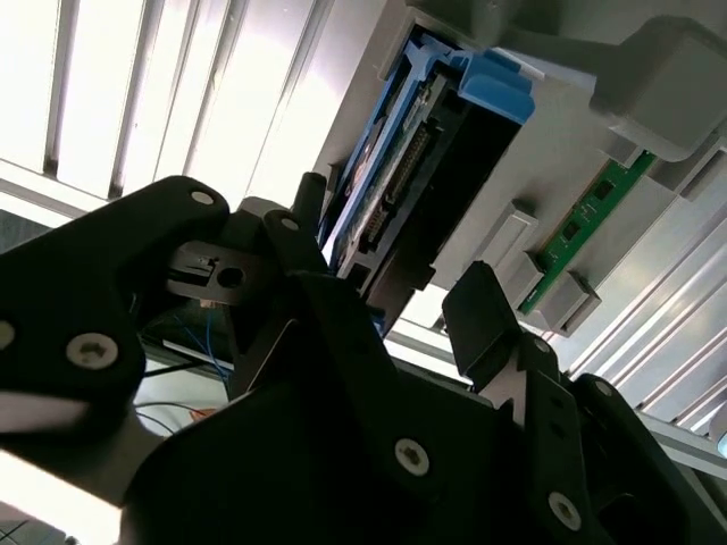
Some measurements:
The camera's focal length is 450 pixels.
How far would I have to move to get from point (x=231, y=160) to point (x=453, y=367) in a straight line? In metres, please.
0.228
Estimate the true distance between the disk at (x=422, y=158) and point (x=277, y=143). In metres, please.
0.172
Compared with the disk at (x=422, y=158), is point (x=398, y=417) farther from the camera? Return a boolean.
False
Is point (x=50, y=57) farther from the camera than point (x=696, y=45), or is it the other way around?
point (x=50, y=57)
Would you say point (x=453, y=367) sits under 0.2 m away from the camera? Return a boolean.
False
Compare point (x=231, y=160) with point (x=134, y=227): which one is closer to the camera?
point (x=134, y=227)
So how far away from us is point (x=277, y=143) in this picture? In metres, please.
0.267
Kindly provide the distance between point (x=398, y=417) and point (x=696, y=45). In metres, please.
0.115
